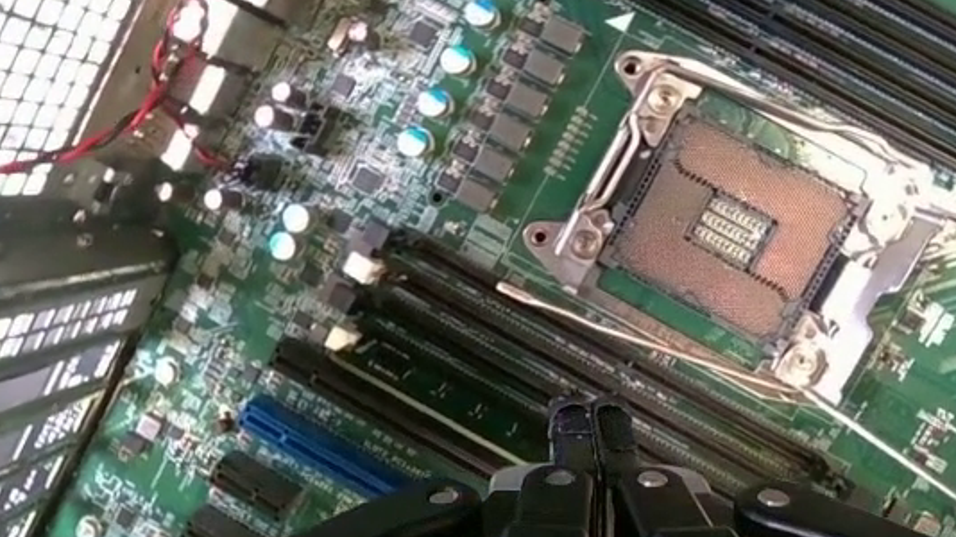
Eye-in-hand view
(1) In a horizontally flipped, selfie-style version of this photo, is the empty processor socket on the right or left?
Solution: Left.
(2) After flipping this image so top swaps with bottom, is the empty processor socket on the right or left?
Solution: Right.
